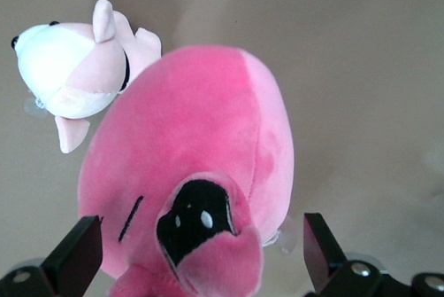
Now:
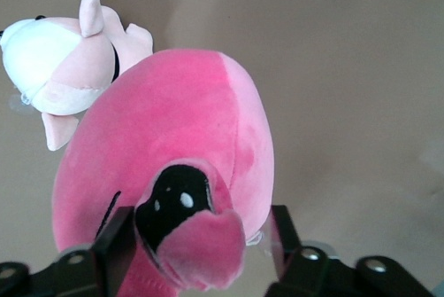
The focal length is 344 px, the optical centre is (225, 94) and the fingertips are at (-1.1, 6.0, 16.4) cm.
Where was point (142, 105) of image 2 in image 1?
[164, 110]
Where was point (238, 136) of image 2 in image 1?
[259, 144]
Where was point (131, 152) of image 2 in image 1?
[153, 159]
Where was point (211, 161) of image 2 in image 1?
[232, 172]
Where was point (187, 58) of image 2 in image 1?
[208, 60]
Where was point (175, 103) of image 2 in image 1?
[197, 109]
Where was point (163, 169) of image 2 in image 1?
[184, 183]
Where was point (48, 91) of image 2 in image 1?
[62, 95]
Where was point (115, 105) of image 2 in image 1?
[137, 109]
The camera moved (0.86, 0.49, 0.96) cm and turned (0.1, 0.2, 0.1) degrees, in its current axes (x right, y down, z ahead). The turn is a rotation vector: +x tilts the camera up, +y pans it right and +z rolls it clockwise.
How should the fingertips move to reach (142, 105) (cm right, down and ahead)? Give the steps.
Same point in image 1: (164, 110)
Lens distortion: small
Corrected for the turn = (164, 110) rotated by (-0.1, -0.2, -0.1) degrees = (163, 111)
Shift in x = 163 − 142 = 21 px
Pixels from centre = 163 − 225 = -62 px
Depth = (focal length × move right − pixels from centre × move ahead) / shift = (344 × 0.86 − (-62) × 0.96) / 21 = (295.84 − (-59.52)) / 21 = 355.36 / 21 = 16.9 cm
Right of the camera = (x − centre x) × depth / focal length = (142 − 225) × 16.9 / 344 = -4.1 cm
Down from the camera = (y − centre y) × depth / focal length = (105 − 94) × 16.9 / 344 = 0.5 cm
Offset = (right, down, depth) − fingertips = (-4.1, 0.5, 16.9) − (-1.1, 6.0, 16.4) = (-3.0, -5.5, 0.5) cm
Between the fingers? no
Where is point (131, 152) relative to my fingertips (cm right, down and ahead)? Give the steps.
Same point in image 1: (153, 159)
Lens distortion: small
Corrected for the turn = (153, 159) rotated by (-0.1, -0.2, -0.1) degrees = (152, 160)
Shift in x = 152 − 131 = 21 px
Pixels from centre = 152 − 225 = -73 px
Depth = (focal length × move right − pixels from centre × move ahead) / shift = (344 × 0.86 − (-73) × 0.96) / 21 = (295.84 − (-70.08)) / 21 = 365.92 / 21 = 17.4 cm
Right of the camera = (x − centre x) × depth / focal length = (131 − 225) × 17.4 / 344 = -4.8 cm
Down from the camera = (y − centre y) × depth / focal length = (152 − 94) × 17.4 / 344 = 2.9 cm
Offset = (right, down, depth) − fingertips = (-4.8, 2.9, 17.4) − (-1.1, 6.0, 16.4) = (-3.7, -3.1, 1.0) cm
Between the fingers? no
